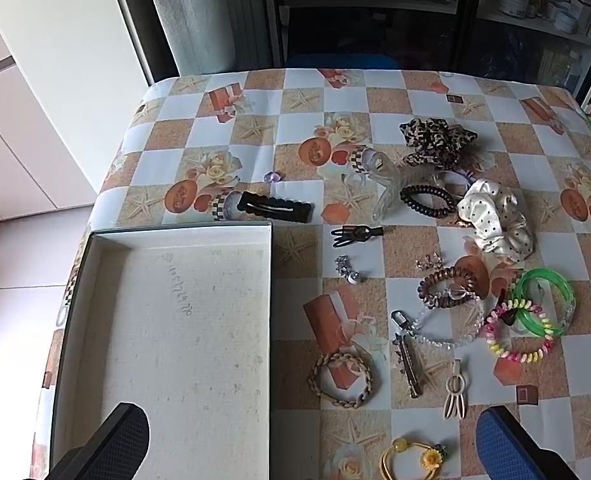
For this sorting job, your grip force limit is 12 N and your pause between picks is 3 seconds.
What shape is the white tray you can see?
Rectangular
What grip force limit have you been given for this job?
12 N
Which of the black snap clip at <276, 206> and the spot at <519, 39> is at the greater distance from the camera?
The spot at <519, 39>
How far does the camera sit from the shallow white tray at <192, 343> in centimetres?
35.9cm
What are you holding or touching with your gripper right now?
Nothing
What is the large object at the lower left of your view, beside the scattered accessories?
It is an empty, shallow white tray.
